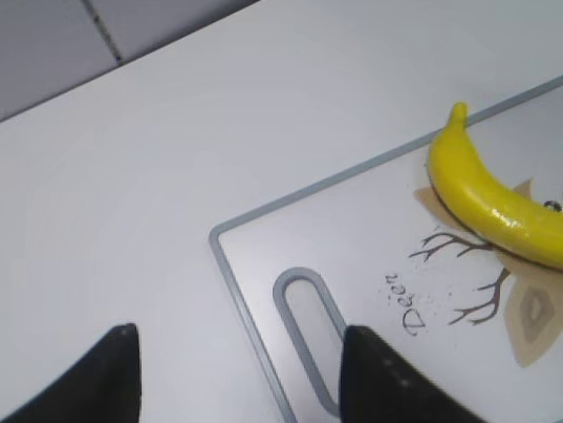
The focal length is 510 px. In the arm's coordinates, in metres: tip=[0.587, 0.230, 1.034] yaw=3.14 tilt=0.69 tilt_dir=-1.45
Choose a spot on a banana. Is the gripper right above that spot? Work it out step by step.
Banana: pixel (505, 218)
Where the gripper would land: (269, 389)
Gap right in the image ≈ 0.158 m
Gap up in the image ≈ 0.108 m
Image right, in the arm's axes = (cos(yaw), sin(yaw)) = (cos(3.14), sin(3.14)) = (-1.000, 0.002)
Image up, in the arm's axes = (-sin(yaw), cos(yaw)) = (-0.002, -1.000)
Move = gap right × image right + gap up × image up = 0.158 × (-1.000, 0.002) + 0.108 × (-0.002, -1.000) = (-0.158, -0.108) m
New position = tip + move = (0.587, 0.230) + (-0.158, -0.108) = (0.429, 0.122) m
Length of the move = √((-0.158)² + (-0.108)²) = 0.191 m
Lined up (within 0.02 m)? 0.191 ≥ 0.02, so no
